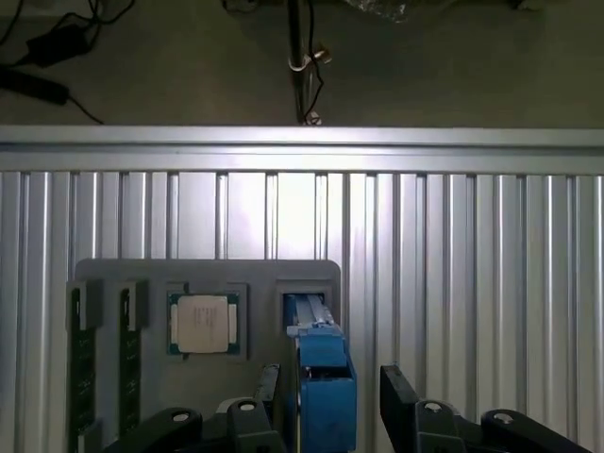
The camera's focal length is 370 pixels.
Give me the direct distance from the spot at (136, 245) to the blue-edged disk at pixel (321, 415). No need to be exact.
22 cm

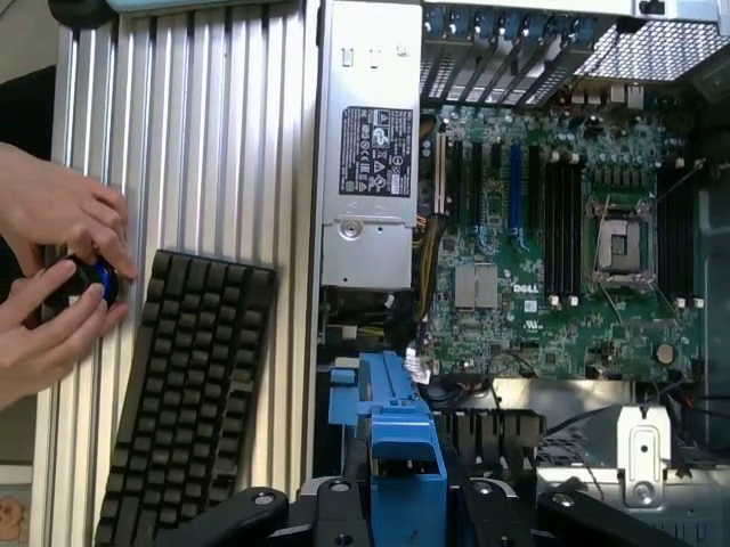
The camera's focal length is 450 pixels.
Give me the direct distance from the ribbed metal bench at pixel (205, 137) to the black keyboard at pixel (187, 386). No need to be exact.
26 cm

